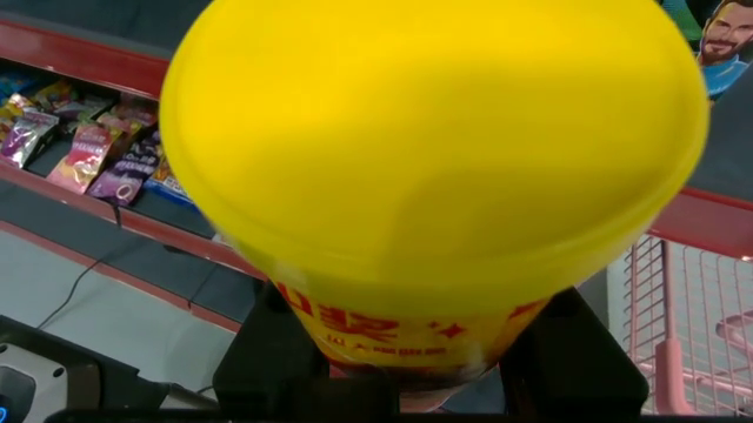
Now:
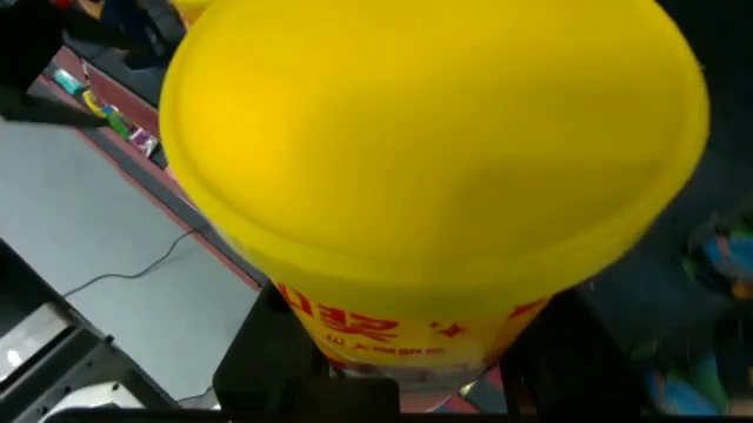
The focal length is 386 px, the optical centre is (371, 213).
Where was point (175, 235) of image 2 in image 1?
[75, 275]
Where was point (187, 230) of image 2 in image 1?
[89, 265]
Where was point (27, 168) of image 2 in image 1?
out of view
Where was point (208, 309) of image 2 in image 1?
[132, 346]
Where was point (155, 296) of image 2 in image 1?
hidden
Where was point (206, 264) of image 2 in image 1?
[121, 298]
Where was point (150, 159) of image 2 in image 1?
[24, 168]
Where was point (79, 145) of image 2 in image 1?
out of view
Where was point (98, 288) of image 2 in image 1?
out of view
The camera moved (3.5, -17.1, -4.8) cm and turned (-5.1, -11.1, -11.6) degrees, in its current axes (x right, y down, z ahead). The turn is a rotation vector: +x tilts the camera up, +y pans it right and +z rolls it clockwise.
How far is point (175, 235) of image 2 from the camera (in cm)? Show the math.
Same point in image 1: (75, 275)
Lens distortion: small
Corrected for the turn = (75, 275) rotated by (5.1, 11.1, 11.6) degrees = (178, 189)
Parallax in y = 189 - 235 = -46 px
Pixels from centre = 189 - 213 = -24 px
Depth = (focal length * move down - pixels from centre * move ahead) / parallax = (386 * (-17.1) - (-24) * (-4.8)) / (-46) = (-6600.6 - 115.2) / (-46) = -6715.8 / (-46) = 146.0 cm
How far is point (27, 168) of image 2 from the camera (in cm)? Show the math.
Same point in image 1: out of view, so can't triangulate
Depth ≈ 164.2 cm
